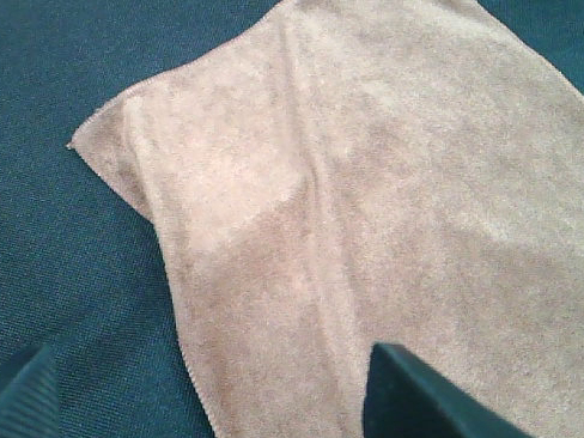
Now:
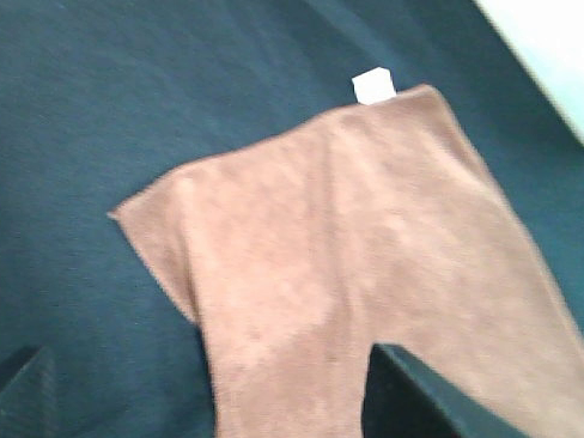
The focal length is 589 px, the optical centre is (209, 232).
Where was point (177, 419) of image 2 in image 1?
[140, 311]
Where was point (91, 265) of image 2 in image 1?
[51, 191]
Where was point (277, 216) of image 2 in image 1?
[236, 111]
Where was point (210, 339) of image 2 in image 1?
[168, 236]
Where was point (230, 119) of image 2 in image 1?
[181, 36]
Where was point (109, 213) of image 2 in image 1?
[66, 144]
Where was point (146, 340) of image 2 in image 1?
[106, 246]
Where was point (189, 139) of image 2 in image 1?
[140, 64]
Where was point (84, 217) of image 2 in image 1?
[43, 152]
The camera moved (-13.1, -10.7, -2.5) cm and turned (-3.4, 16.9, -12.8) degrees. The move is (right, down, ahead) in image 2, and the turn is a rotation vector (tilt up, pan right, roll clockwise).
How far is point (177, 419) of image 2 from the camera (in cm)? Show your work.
In image 1: (140, 311)
Lens distortion: small
Corrected for the turn = (140, 311) rotated by (3.4, -16.9, 12.8) degrees = (-59, 242)
Shift in x = -59 - 177 = -236 px
Pixels from centre = -59 - 209 = -268 px
Depth = (focal length × move right - pixels from centre × move ahead) / shift = (589 × (-13.1) - (-268) × (-2.5)) / (-236) = (-7715.9 - 670) / (-236) = -8385.9 / (-236) = 35.5 cm
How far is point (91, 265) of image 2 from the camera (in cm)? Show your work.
In image 1: (51, 191)
Lens distortion: small
Corrected for the turn = (51, 191) rotated by (3.4, -16.9, 12.8) degrees = (-138, 88)
Shift in x = -138 - 91 = -229 px
Pixels from centre = -138 - 209 = -347 px
Depth = (focal length × move right - pixels from centre × move ahead) / shift = (589 × (-13.1) - (-347) × (-2.5)) / (-229) = (-7715.9 - 867.5) / (-229) = -8583.4 / (-229) = 37.5 cm
